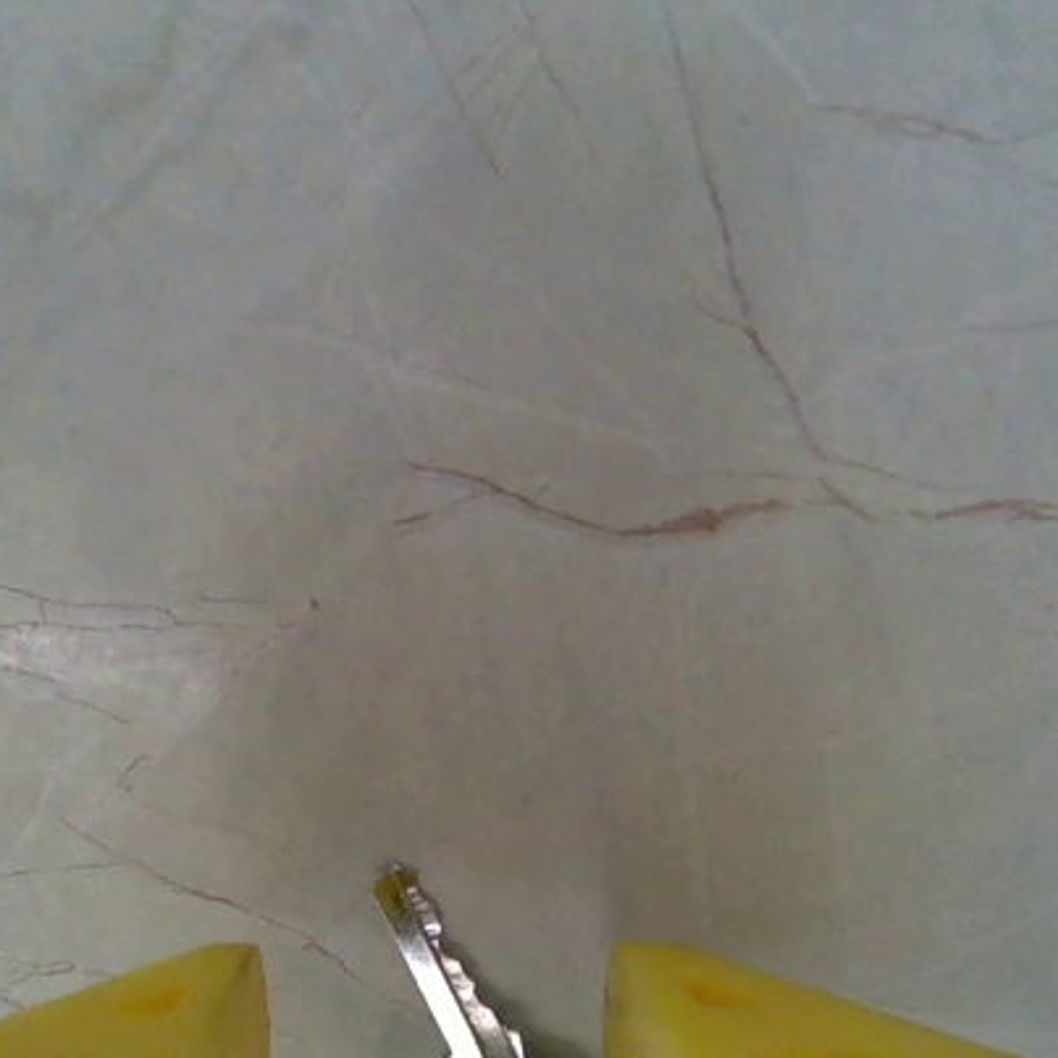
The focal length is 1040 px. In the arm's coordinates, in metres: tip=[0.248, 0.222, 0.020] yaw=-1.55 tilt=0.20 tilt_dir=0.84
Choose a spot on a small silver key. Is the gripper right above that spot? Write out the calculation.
Small silver key: pixel (473, 1038)
Going straight down, the gripper lands at: (445, 934)
Gap right in the image ≈ 0.004 m
Gap up in the image ≈ -0.011 m
Image right, in the arm's axes = (cos(yaw), sin(yaw)) = (cos(-1.55), sin(-1.55)) = (0.021, -1.000)
Image up, in the arm's axes = (-sin(yaw), cos(yaw)) = (1.000, 0.021)
Move = gap right × image right + gap up × image up = 0.004 × (0.021, -1.000) + (-0.011) × (1.000, 0.021) = (-0.011, -0.004) m
Target = tip + move = (0.248, 0.222) + (-0.011, -0.004) = (0.237, 0.218) m
Distance to move = √((-0.011)² + (-0.004)²) = 0.012 m
Lined up (within 0.02 m)? 0.012 < 0.02, so yes
